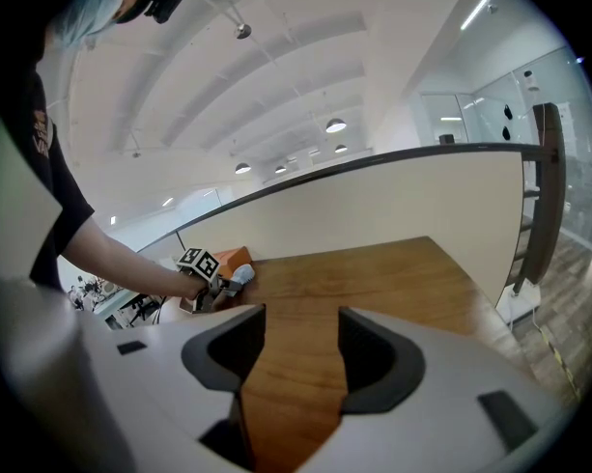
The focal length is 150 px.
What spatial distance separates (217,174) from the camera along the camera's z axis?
4.720 meters

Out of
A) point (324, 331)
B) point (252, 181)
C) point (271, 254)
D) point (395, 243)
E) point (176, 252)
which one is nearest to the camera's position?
point (324, 331)

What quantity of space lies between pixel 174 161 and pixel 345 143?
232.79 inches

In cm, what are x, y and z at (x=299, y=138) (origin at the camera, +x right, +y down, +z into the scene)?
(12.7, -364.3, 480.6)

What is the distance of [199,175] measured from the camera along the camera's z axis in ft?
13.807

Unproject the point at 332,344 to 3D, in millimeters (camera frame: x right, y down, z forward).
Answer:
(59, 177, 204)

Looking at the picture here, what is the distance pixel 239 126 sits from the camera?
3581 mm

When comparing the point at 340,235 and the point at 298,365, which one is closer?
the point at 298,365

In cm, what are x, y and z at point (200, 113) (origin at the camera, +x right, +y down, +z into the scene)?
(-237.5, -301.4, 256.7)

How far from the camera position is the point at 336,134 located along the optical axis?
4581 mm

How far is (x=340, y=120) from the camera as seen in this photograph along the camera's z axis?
2.735m

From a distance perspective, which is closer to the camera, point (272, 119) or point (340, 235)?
point (340, 235)

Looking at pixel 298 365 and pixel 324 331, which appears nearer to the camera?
pixel 298 365

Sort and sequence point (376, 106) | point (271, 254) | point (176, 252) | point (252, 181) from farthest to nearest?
point (252, 181)
point (376, 106)
point (176, 252)
point (271, 254)

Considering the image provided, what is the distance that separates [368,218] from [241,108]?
4391mm

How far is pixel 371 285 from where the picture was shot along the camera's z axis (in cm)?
29.6

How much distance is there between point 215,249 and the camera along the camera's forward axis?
0.719m

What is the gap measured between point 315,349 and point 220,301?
343mm

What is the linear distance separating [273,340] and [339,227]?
0.372m

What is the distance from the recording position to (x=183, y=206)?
16.915ft

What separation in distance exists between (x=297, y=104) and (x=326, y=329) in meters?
4.829

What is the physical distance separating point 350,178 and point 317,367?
458 mm

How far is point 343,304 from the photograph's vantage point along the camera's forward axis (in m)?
0.276
